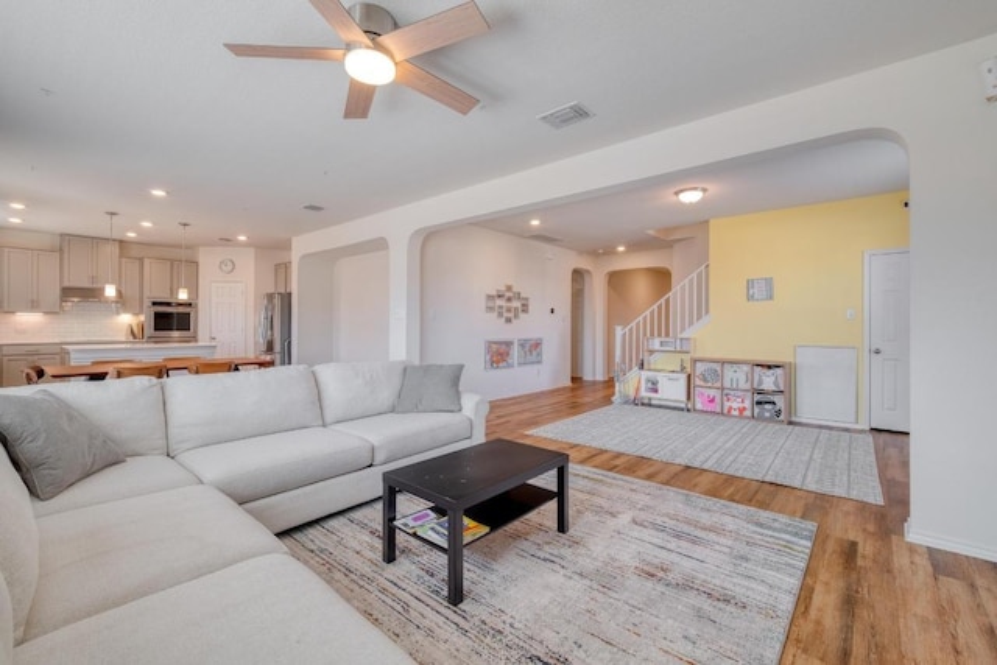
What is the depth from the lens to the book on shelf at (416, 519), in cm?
215.4
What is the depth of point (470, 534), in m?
2.031
